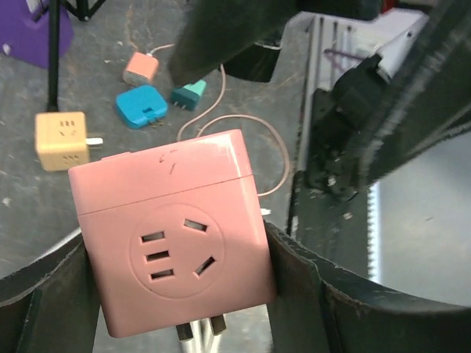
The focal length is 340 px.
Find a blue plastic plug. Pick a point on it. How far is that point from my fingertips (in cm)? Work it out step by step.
Where the fingertips would meet: pixel (184, 230), depth ≈ 14.9 cm
Blue plastic plug: pixel (141, 103), depth ≈ 49.0 cm
Ahead = object depth - fingertip depth = 49.0 - 14.9 = 34.1 cm
Right of the fingertips ≈ -6.8 cm
Down from the fingertips ≈ -14.2 cm
Distance = √(ahead² + right² + down²) = √(34.1² + (-6.8)² + (-14.2)²) = 37.6 cm
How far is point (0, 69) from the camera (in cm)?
49.3
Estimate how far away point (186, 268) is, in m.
0.110
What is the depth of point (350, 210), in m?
0.489
